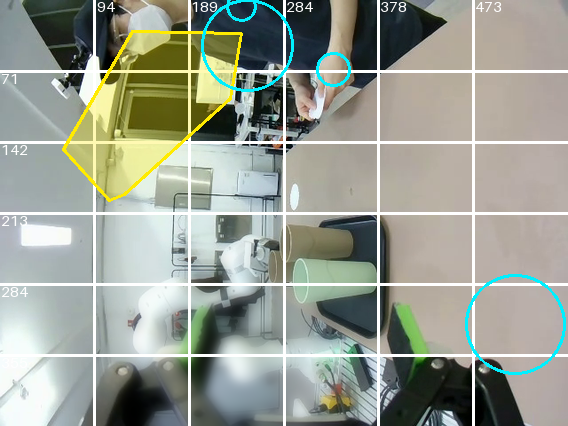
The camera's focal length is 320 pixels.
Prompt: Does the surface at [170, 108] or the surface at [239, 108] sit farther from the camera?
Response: The surface at [170, 108].

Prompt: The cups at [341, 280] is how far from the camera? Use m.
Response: About 0.599m.

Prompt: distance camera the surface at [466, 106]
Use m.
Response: About 0.403m.

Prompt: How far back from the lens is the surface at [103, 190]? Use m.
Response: About 4.056m.

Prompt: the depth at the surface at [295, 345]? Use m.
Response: About 1.096m.

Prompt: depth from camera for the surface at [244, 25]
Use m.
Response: About 0.663m.

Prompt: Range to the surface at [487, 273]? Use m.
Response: About 0.370m.

